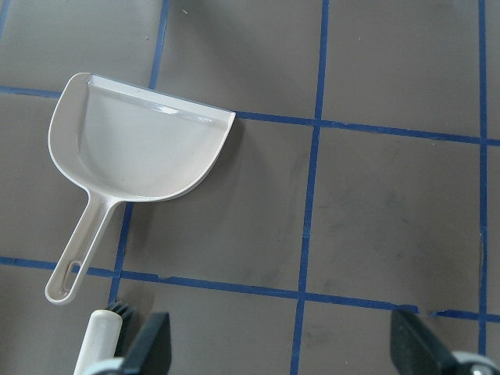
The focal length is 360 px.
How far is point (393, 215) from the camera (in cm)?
48.8
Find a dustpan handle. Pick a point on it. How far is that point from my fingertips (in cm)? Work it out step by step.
Where the fingertips would meet: at (279, 320), depth: about 16.0 cm
Dustpan handle: at (61, 288), depth: about 40.7 cm
Ahead = object depth - fingertip depth = 40.7 - 16.0 = 24.7 cm
Right of the fingertips: about -22.9 cm
Down from the fingertips: about 5.7 cm
Straight-line distance = sqrt(ahead^2 + right^2 + down^2) = sqrt(24.7^2 + (-22.9)^2 + 5.7^2) = 34.2 cm
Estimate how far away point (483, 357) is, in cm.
45.8
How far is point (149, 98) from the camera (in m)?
0.506
